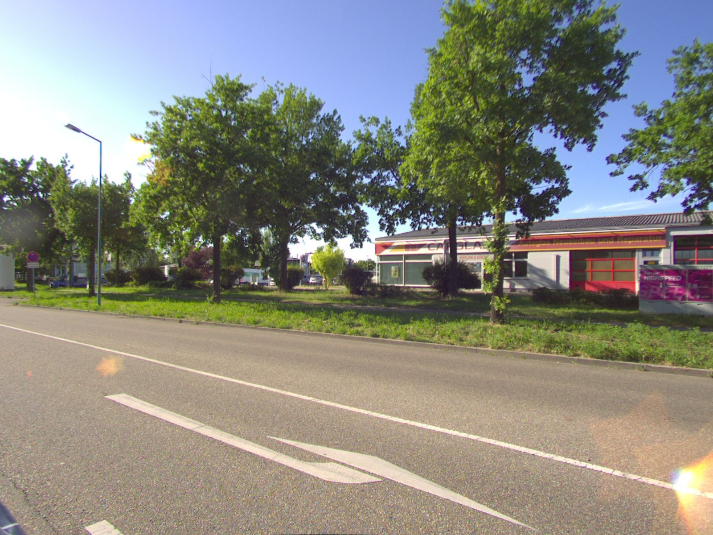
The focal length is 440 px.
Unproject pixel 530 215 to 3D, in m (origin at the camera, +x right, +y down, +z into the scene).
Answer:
(7.19, -2.12, 19.01)

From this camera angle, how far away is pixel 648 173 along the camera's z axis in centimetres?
1717

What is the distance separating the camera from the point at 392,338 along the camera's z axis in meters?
11.5

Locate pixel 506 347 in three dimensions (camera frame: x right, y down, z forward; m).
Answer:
(3.28, 1.71, 10.01)

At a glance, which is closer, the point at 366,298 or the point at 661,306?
the point at 661,306

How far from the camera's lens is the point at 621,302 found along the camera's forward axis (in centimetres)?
1833

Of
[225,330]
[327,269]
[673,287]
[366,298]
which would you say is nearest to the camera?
[225,330]

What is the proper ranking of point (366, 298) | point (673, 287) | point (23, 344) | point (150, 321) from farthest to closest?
1. point (366, 298)
2. point (150, 321)
3. point (673, 287)
4. point (23, 344)

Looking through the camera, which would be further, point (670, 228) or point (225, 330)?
point (670, 228)

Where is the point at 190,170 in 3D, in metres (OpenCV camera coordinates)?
(-6.22, -3.51, 16.23)

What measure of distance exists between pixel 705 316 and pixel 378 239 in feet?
80.5

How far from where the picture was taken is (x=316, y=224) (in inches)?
1140

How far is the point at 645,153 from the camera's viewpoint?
17.7 metres

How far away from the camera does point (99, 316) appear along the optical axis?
757 inches

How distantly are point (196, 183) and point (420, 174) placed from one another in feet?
27.1

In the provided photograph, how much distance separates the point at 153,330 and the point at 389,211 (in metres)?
13.0

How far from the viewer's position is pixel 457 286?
22180mm

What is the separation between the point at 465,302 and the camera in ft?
68.6

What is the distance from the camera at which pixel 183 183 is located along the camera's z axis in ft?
58.8

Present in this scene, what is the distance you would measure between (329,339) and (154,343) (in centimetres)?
447

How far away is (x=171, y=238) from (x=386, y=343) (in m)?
14.4

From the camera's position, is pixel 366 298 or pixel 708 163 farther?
pixel 366 298

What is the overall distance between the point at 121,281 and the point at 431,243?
3247 cm
